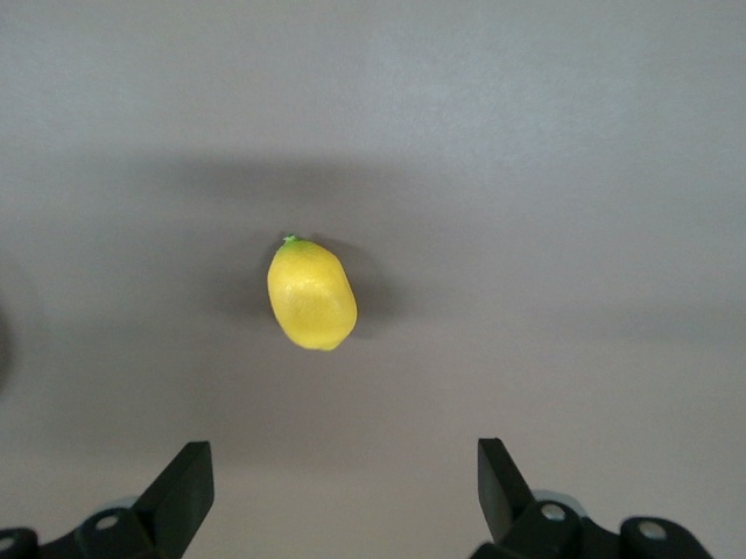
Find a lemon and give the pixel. column 311, row 294
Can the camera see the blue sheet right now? Nope.
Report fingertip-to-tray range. I can't spot any tray.
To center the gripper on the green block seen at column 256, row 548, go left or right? I can't find the green block in this picture.
